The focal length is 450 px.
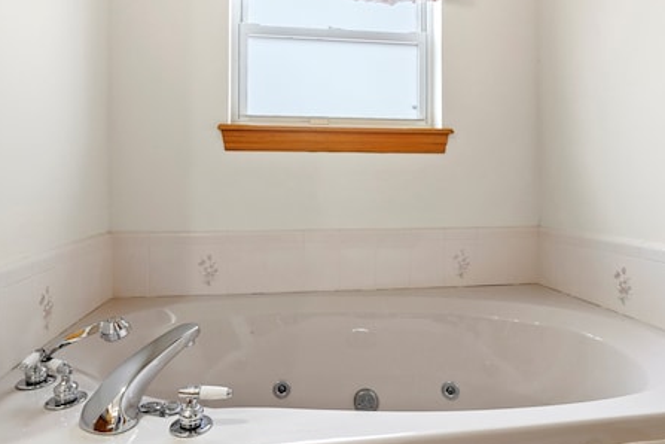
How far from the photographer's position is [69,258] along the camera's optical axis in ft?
4.03

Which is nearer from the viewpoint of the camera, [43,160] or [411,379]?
[43,160]

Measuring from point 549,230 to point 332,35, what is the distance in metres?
1.09

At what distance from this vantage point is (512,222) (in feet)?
5.61

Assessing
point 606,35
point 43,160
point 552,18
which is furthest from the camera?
point 552,18

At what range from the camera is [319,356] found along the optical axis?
144 centimetres

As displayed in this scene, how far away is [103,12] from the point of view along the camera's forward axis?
1.43m

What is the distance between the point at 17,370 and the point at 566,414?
106 centimetres

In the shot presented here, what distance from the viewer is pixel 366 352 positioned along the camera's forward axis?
1.44 meters

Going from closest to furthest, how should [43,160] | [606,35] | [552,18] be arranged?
1. [43,160]
2. [606,35]
3. [552,18]

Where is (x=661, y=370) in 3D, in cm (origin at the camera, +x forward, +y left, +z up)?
(96, -70, -31)

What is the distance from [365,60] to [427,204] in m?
0.60

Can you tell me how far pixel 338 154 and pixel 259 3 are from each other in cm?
63

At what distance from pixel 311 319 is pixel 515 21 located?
1336mm

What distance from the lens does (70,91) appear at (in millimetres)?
1230

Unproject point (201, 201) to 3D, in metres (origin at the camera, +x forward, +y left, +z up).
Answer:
(1.54, 0.45, 0.07)

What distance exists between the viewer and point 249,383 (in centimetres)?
139

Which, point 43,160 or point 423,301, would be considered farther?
point 423,301

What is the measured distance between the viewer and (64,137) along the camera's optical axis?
3.94ft

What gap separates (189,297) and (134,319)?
0.71ft

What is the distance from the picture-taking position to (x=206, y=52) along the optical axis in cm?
151

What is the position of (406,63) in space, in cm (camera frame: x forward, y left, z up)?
(170, -29, 61)

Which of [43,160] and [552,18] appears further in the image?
[552,18]
